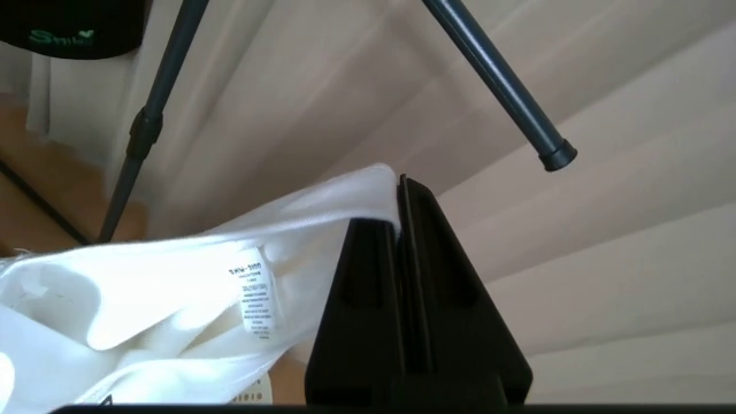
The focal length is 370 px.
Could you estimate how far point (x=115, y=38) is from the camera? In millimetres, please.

661 mm

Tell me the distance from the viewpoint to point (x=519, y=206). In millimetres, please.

586 mm

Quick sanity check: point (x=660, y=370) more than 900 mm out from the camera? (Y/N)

N

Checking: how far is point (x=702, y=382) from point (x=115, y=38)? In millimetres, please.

1146 mm

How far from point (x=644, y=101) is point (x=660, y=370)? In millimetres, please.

470 mm

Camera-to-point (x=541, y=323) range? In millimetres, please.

692 mm

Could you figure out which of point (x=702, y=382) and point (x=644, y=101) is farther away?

point (x=702, y=382)

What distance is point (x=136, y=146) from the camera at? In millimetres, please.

503 mm

